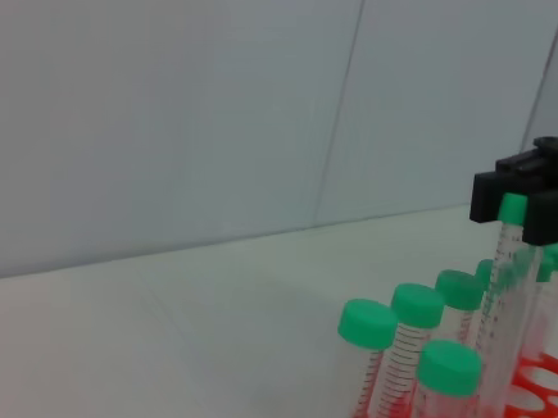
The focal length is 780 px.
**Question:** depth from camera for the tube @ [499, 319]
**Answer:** 11.6in.

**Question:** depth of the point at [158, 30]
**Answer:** 21.2in.

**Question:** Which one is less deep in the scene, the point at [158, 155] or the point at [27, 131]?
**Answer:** The point at [27, 131].

